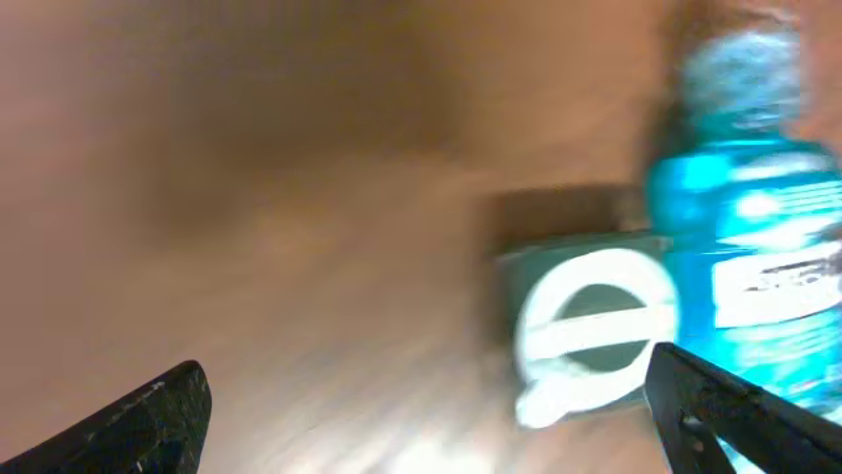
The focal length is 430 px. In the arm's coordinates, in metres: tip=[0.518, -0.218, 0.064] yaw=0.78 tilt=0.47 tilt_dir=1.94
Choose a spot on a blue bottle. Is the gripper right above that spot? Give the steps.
Blue bottle: pixel (743, 196)
Spot straight below the gripper: (381, 327)
Offset right in the image ≈ 0.126 m
Offset up in the image ≈ 0.049 m
Image right, in the arm's axes = (cos(yaw), sin(yaw)) = (cos(0.78), sin(0.78)) = (0.711, 0.703)
Image up, in the arm's axes = (-sin(yaw), cos(yaw)) = (-0.703, 0.711)
Move = offset right × image right + offset up × image up = 0.126 × (0.711, 0.703) + 0.049 × (-0.703, 0.711) = (0.055, 0.123) m
Goal = tip + move = (0.518, -0.218) + (0.055, 0.123) = (0.573, -0.095) m
Distance to move = √(0.055² + 0.123²) = 0.135 m
Lined up (within 0.02 m)? 0.135 ≥ 0.02, so no
